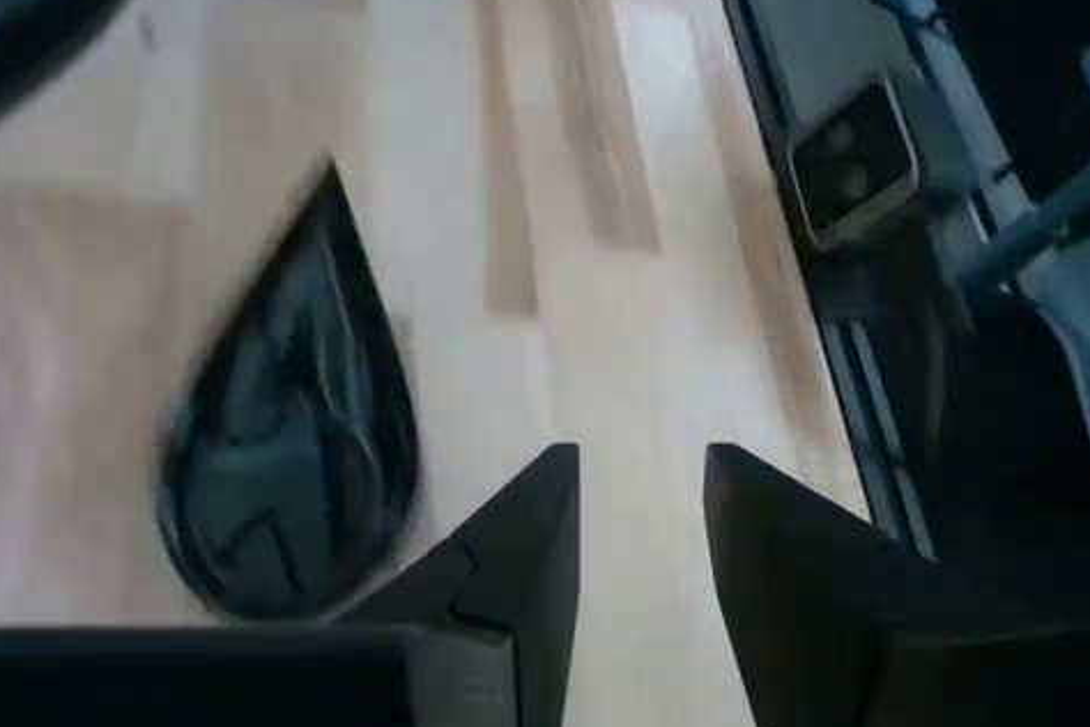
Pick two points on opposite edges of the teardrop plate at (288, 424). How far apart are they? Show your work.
Physical span ≈ 5.0 cm
Edges: (210, 353), (420, 458)
Apparent span = √((420 − 210)² + (458 − 353)²) = 235 px
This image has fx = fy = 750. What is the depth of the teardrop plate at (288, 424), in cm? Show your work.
Distance from the camera = focal length × physical span / apparent span = 750 × 5.0 / 235 = 16.0 cm
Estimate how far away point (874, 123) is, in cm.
22.7
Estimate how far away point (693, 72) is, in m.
0.275
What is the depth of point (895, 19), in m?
2.236
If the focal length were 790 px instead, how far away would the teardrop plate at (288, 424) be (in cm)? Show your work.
Distance from the camera = focal length × physical span / apparent span = 790 × 5.0 / 235 = 16.8 cm
